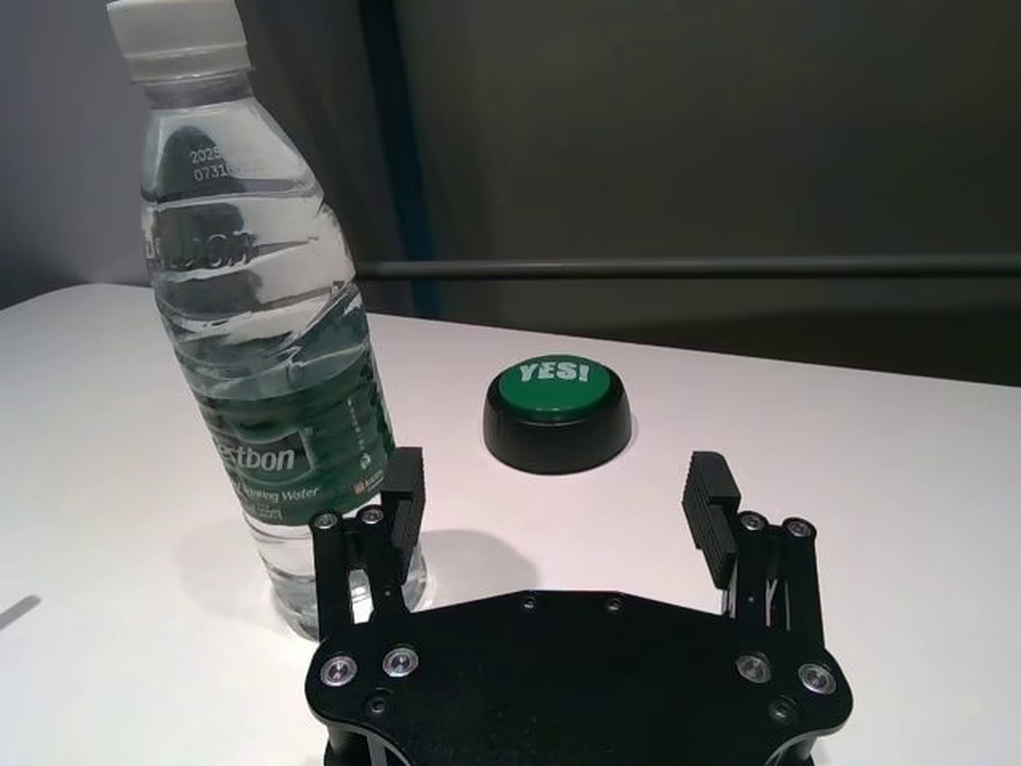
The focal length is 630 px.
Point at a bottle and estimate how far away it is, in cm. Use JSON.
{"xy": [249, 264], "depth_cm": 18.0}
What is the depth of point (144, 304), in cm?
64.8
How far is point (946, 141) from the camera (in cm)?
70.9
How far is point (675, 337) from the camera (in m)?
0.944
